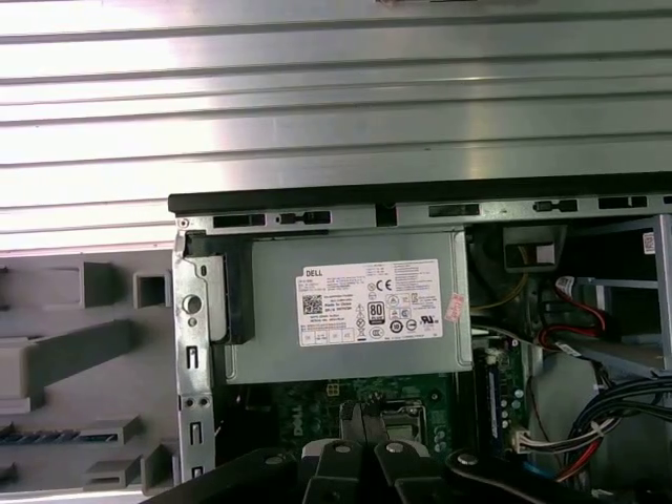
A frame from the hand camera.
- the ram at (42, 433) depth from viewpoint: 360 millimeters
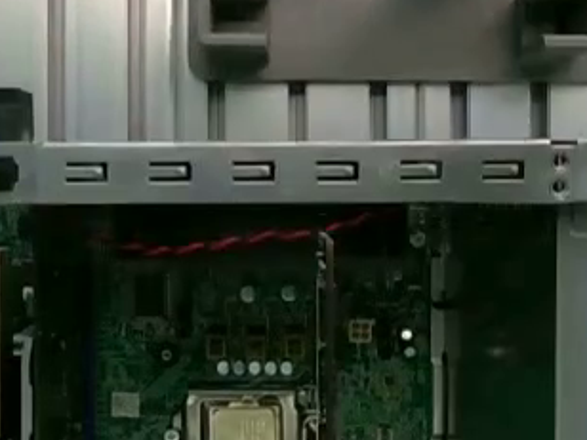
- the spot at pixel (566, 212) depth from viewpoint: 215 millimeters
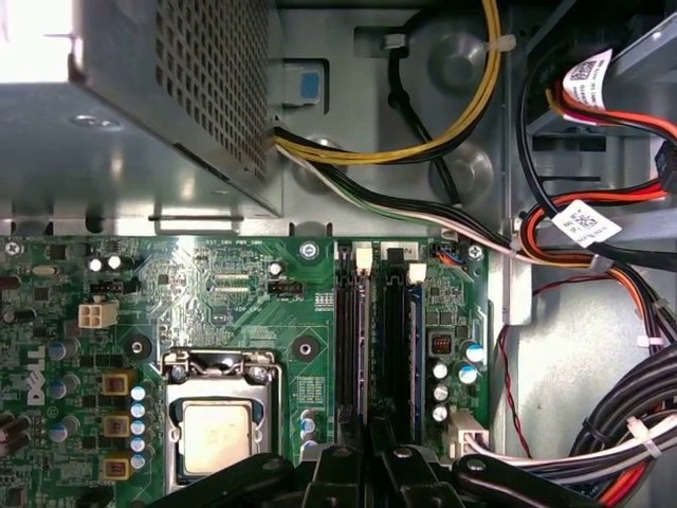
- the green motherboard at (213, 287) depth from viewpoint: 185 millimeters
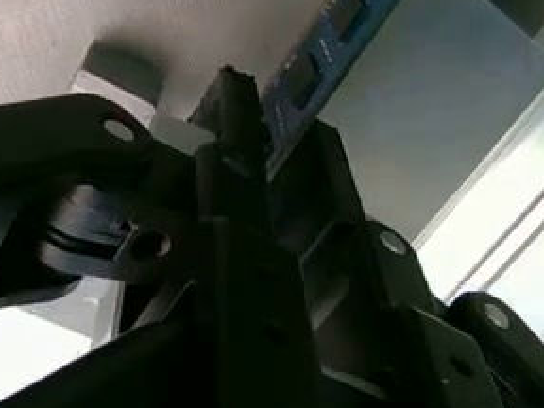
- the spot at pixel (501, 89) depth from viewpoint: 166 millimeters
